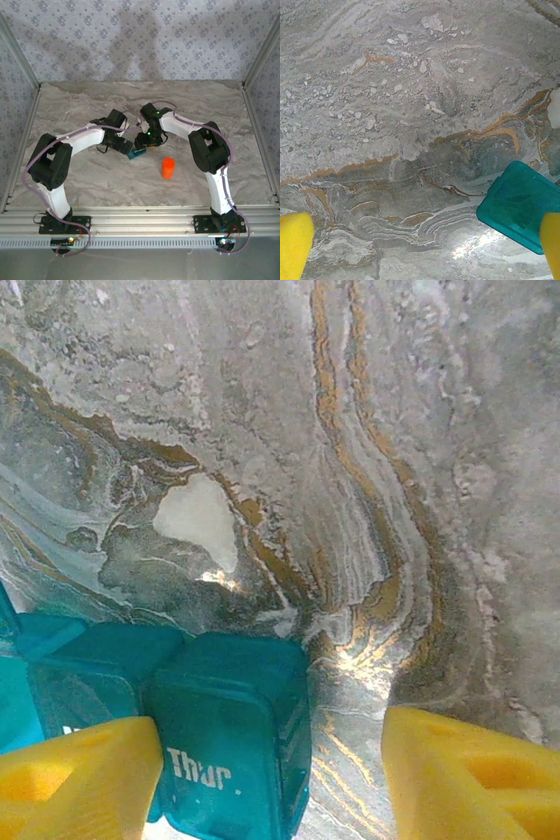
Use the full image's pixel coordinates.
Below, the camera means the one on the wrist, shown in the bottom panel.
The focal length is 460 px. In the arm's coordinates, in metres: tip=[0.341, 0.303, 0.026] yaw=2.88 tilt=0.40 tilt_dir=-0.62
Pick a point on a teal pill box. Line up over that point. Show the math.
Teal pill box: pixel (227, 741)
Where the gripper would land: (268, 733)
Gap right in the picture ≈ -0.004 m
Gap up in the picture ≈ 0.003 m
Picture right, in the arm's axes = (cos(yaw), sin(yaw)) = (cos(2.88), sin(2.88)) = (-0.966, 0.259)
Picture up, in the arm's axes = (-sin(yaw), cos(yaw)) = (-0.259, -0.966)
Move = gap right × picture right + gap up × picture up = -0.004 × (-0.966, 0.259) + 0.003 × (-0.259, -0.966) = (0.003, -0.004) m
New position = tip + move = (0.341, 0.303) + (0.003, -0.004) = (0.344, 0.299) m
Distance to move = √(0.003² + (-0.004)²) = 0.005 m
Lined up before moving (within 0.02 m)? 0.005 < 0.02, so yes
